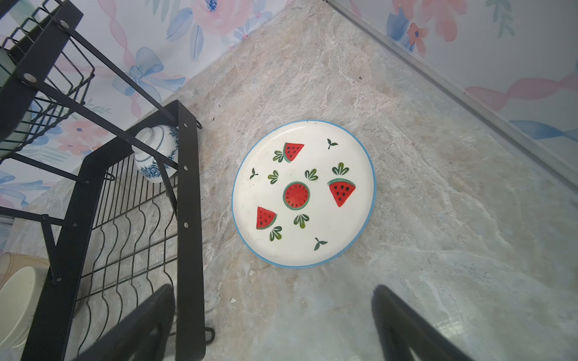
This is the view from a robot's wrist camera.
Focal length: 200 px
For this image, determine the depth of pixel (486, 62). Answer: 26.0 cm
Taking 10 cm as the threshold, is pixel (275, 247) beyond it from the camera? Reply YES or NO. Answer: YES
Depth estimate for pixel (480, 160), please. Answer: 22.7 cm
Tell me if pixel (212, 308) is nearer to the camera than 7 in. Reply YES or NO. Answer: NO
